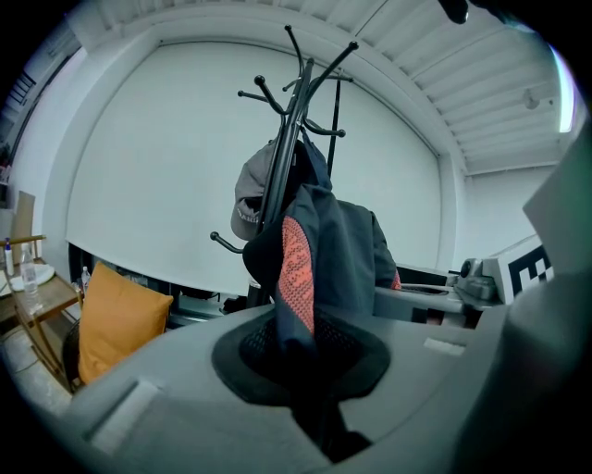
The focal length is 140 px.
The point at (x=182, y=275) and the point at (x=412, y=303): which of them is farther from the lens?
The point at (x=182, y=275)
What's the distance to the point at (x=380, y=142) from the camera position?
0.911 metres
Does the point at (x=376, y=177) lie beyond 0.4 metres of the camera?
Yes
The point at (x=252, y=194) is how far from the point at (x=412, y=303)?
0.323 metres
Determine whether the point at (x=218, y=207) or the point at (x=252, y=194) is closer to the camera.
The point at (x=252, y=194)
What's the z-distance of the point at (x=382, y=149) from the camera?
0.914 metres
